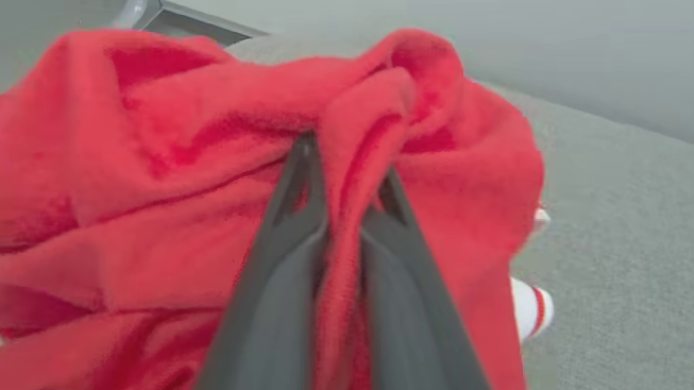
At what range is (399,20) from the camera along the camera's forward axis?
0.703 meters

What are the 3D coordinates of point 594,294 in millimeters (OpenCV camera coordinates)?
(147, 59, 322)

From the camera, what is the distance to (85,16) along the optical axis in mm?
988

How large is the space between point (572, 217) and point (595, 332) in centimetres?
7.7

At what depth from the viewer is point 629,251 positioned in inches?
13.45

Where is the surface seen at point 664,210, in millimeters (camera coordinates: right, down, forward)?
(220, 11, 364)

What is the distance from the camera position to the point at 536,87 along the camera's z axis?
70.8 cm

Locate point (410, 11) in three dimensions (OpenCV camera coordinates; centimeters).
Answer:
(8.7, -25.0, 68.5)

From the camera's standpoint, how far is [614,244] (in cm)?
34.4

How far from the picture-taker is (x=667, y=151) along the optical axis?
1.319 ft

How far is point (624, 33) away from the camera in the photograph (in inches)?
23.53

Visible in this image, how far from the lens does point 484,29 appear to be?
2.182 feet

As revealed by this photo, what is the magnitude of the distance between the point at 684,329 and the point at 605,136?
154 millimetres

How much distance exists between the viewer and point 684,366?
0.989ft

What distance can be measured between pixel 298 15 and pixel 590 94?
17.10 inches

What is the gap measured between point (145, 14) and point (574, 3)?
0.671 metres
